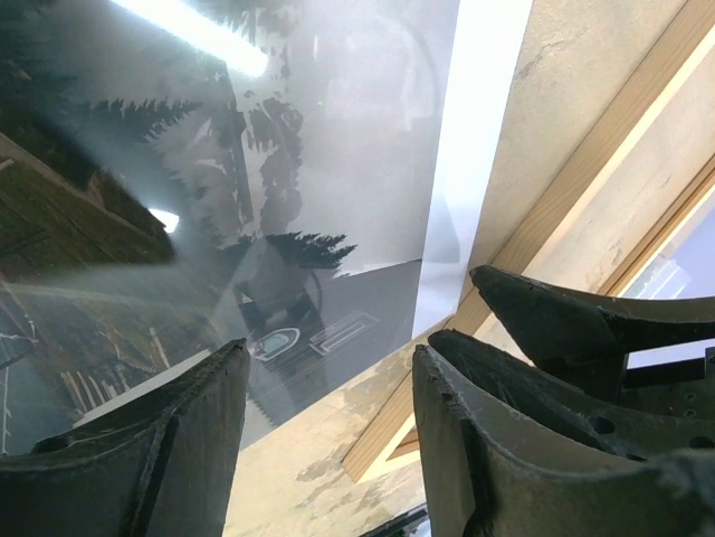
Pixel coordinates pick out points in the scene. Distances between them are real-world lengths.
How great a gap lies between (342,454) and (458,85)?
0.28 m

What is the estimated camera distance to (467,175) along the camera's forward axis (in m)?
0.22

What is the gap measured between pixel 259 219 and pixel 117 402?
0.09 meters

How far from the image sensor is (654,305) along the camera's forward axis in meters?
0.24

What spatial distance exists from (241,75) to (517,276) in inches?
7.33

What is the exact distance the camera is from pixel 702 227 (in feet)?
2.54

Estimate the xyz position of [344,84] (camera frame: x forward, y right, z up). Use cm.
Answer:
(14.8, -0.4, 5.7)

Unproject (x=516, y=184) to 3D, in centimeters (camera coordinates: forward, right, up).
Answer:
(26.4, 8.8, 4.6)

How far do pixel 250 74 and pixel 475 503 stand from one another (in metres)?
0.11

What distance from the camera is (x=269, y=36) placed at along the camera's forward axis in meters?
0.12

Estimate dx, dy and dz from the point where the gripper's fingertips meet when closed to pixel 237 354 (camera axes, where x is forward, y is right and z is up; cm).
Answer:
(-1.8, -2.5, 0.2)

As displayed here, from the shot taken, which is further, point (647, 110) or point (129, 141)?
point (647, 110)

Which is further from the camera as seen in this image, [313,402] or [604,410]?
[313,402]

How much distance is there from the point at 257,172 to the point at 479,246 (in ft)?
0.57

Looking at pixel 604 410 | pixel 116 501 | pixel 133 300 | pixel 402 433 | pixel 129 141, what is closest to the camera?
pixel 116 501

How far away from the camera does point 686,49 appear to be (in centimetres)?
25.8

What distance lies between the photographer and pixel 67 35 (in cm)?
9.8

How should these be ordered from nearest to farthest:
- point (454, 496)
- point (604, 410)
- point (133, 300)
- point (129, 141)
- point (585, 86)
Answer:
point (454, 496), point (129, 141), point (133, 300), point (604, 410), point (585, 86)

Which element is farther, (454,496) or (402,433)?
(402,433)

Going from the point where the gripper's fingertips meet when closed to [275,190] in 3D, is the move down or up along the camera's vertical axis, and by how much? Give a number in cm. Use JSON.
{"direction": "up", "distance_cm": 5.1}

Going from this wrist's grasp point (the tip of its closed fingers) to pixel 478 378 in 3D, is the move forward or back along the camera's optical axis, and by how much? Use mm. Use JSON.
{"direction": "forward", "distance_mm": 65}

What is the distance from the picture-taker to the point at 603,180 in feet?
0.94

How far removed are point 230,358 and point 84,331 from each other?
5.5 cm

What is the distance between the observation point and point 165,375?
179 millimetres

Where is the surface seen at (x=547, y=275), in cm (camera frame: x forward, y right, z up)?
(40.7, 16.2, -0.6)

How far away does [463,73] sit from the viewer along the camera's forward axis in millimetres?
178

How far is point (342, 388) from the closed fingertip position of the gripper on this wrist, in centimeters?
15.3
